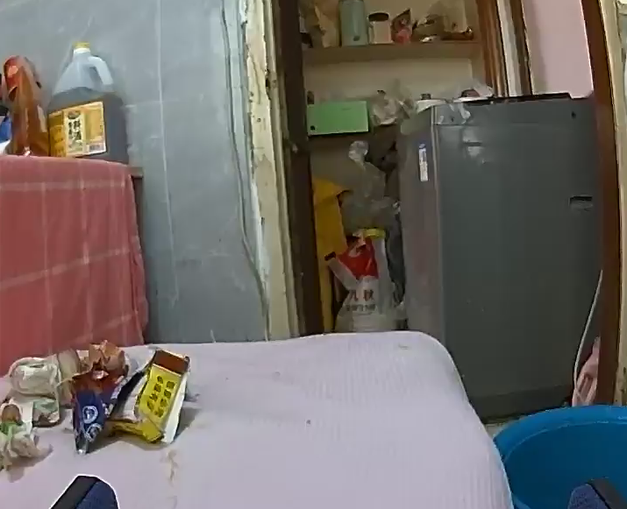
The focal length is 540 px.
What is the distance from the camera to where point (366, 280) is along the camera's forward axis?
73.01 inches

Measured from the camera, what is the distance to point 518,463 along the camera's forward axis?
445 mm

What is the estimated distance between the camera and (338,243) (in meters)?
1.890

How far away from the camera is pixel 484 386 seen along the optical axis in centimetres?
133.8

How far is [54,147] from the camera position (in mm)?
871

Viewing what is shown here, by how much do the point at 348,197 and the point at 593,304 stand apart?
37.97 inches

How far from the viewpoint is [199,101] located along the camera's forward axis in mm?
938

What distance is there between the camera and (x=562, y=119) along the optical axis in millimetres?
1261

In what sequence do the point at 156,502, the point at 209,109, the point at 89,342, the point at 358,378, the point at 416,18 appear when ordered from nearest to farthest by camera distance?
the point at 156,502, the point at 358,378, the point at 89,342, the point at 209,109, the point at 416,18

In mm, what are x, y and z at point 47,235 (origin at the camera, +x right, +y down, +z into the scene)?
(-331, -32, 617)

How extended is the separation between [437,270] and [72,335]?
0.940 metres

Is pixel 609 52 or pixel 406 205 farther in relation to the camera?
pixel 406 205

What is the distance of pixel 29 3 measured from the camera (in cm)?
93.1

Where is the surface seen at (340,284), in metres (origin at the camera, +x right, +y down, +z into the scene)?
(0.096, 0.105, 1.902)

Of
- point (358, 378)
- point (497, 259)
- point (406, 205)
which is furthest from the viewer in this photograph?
point (406, 205)

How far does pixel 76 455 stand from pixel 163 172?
72.3cm

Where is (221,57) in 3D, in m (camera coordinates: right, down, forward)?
(-0.167, -0.361, 0.928)

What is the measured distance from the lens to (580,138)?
126.3 cm

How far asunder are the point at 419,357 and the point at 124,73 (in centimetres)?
79.0

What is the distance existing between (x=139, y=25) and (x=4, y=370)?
68.7 cm

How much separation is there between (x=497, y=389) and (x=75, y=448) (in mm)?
1238

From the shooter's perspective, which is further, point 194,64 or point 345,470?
point 194,64
